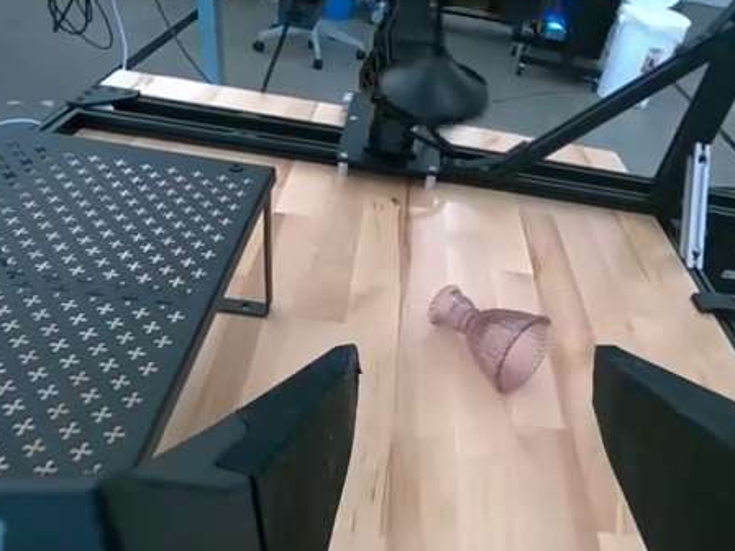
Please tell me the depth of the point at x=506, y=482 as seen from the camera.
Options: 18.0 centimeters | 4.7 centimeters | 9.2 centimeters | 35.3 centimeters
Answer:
35.3 centimeters
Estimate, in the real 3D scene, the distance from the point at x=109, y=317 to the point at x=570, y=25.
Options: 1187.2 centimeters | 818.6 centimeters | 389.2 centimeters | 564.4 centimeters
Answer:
389.2 centimeters
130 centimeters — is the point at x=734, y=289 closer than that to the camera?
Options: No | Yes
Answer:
Yes
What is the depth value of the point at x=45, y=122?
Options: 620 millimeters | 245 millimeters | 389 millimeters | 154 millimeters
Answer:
620 millimeters
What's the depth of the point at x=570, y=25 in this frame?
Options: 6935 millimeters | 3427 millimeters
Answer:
3427 millimeters
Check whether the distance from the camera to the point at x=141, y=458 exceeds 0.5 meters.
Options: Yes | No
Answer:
No
